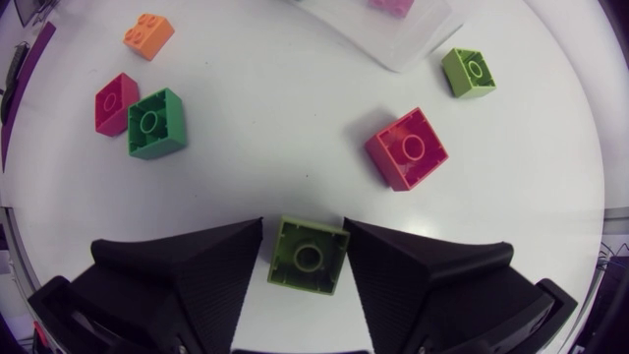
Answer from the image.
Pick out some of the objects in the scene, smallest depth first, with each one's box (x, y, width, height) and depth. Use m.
- lime green toy block: [128, 88, 59, 71]; 0.101 m
- lime green toy block: [268, 216, 82, 79]; 0.101 m
- red toy block: [365, 108, 83, 83]; 0.109 m
- orange toy block: [123, 14, 51, 47]; 0.112 m
- lime green toy block: [442, 48, 54, 50]; 0.114 m

